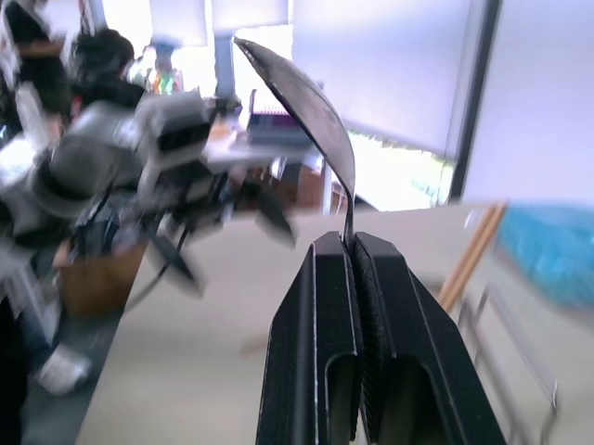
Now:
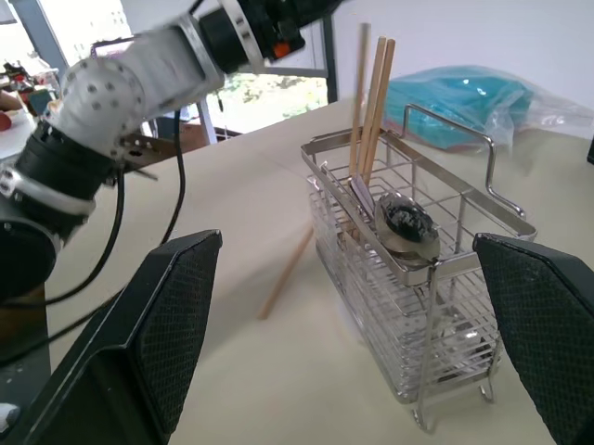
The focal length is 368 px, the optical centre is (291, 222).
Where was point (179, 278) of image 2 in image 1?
on the gripper
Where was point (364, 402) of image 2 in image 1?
out of view
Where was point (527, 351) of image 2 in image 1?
on the gripper
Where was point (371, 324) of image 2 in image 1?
out of view
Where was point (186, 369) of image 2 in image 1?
on the gripper
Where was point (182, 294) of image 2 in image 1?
on the gripper
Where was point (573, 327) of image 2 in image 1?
on the gripper
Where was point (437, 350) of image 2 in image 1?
out of view
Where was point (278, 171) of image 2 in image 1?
hidden
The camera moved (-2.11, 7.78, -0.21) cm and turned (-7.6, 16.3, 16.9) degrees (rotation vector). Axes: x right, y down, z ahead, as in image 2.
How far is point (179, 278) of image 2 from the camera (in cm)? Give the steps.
Match in image 1: it moves with the camera, so can't triangulate
Depth ≈ 7.3 cm
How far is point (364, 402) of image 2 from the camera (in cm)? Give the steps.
Match in image 1: out of view, so can't triangulate
Depth ≈ 27.8 cm
